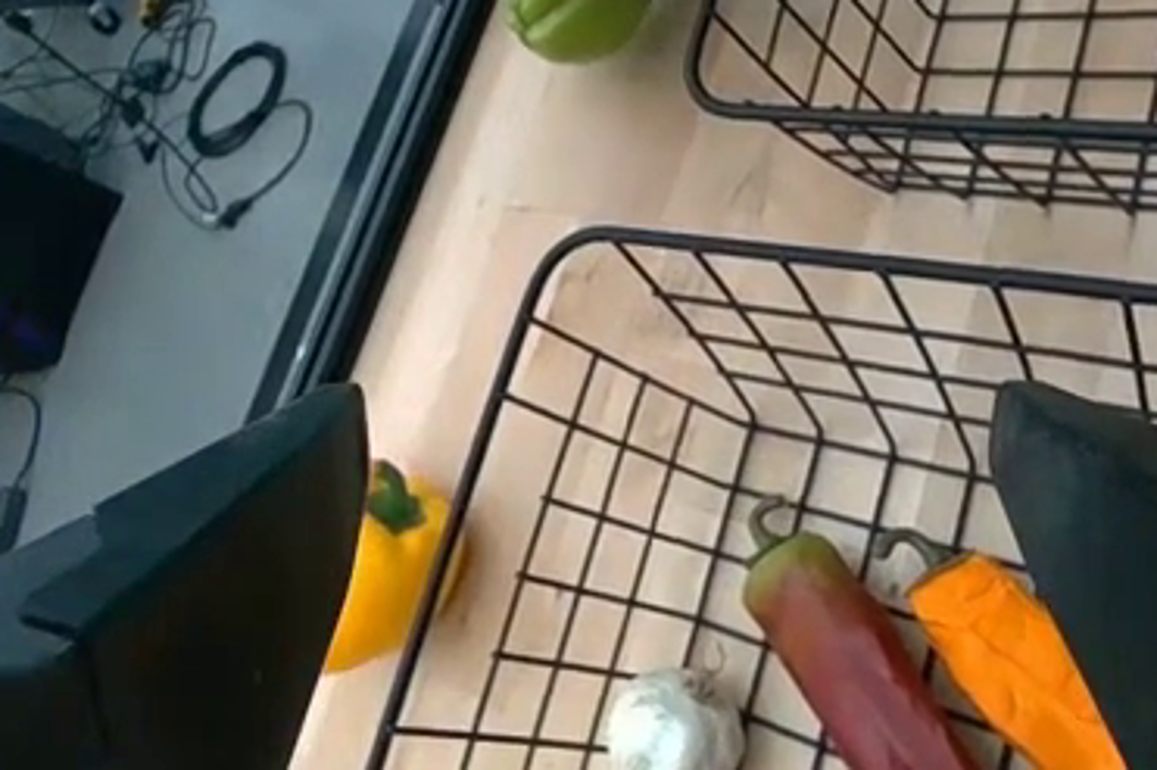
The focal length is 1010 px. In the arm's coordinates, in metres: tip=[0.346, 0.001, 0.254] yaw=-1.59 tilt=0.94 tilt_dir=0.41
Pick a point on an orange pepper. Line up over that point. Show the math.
Orange pepper: pixel (1021, 671)
Going straight down, the gripper lands at: (1025, 654)
Offset right in the picture ≈ -0.003 m
Offset up in the picture ≈ -0.004 m
Picture right, in the arm's axes = (cos(yaw), sin(yaw)) = (cos(-1.59), sin(-1.59)) = (-0.019, -1.000)
Picture up, in the arm's axes = (-sin(yaw), cos(yaw)) = (1.000, -0.019)
Move = offset right × picture right + offset up × picture up = -0.003 × (-0.019, -1.000) + (-0.004) × (1.000, -0.019) = (-0.004, 0.003) m
New position = tip + move = (0.346, 0.001) + (-0.004, 0.003) = (0.342, 0.004) m
Distance to move = √((-0.004)² + 0.003²) = 0.005 m
Lined up before moving (within 0.02 m)? 0.005 < 0.02, so yes
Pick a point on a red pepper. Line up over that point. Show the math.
Red pepper: pixel (874, 665)
Going straight down, the gripper lands at: (1025, 654)
Offset right in the picture ≈ -0.045 m
Offset up in the picture ≈ 0.000 m
Picture right, in the arm's axes = (cos(yaw), sin(yaw)) = (cos(-1.59), sin(-1.59)) = (-0.019, -1.000)
Picture up, in the arm's axes = (-sin(yaw), cos(yaw)) = (1.000, -0.019)
Move = offset right × picture right + offset up × picture up = -0.045 × (-0.019, -1.000) + 0.000 × (1.000, -0.019) = (0.001, 0.045) m
New position = tip + move = (0.346, 0.001) + (0.001, 0.045) = (0.347, 0.046) m
Distance to move = √(0.001² + 0.045²) = 0.045 m
Lined up before moving (within 0.02 m)? 0.045 ≥ 0.02, so no
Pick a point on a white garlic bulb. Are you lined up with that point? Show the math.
White garlic bulb: pixel (668, 743)
Going straight down, the gripper lands at: (1025, 654)
Offset right in the picture ≈ -0.114 m
Offset up in the picture ≈ -0.020 m
Picture right, in the arm's axes = (cos(yaw), sin(yaw)) = (cos(-1.59), sin(-1.59)) = (-0.019, -1.000)
Picture up, in the arm's axes = (-sin(yaw), cos(yaw)) = (1.000, -0.019)
Move = offset right × picture right + offset up × picture up = -0.114 × (-0.019, -1.000) + (-0.020) × (1.000, -0.019) = (-0.018, 0.114) m
New position = tip + move = (0.346, 0.001) + (-0.018, 0.114) = (0.328, 0.115) m
Distance to move = √((-0.018)² + 0.114²) = 0.115 m
Lined up (within 0.02 m)? 0.115 ≥ 0.02, so no
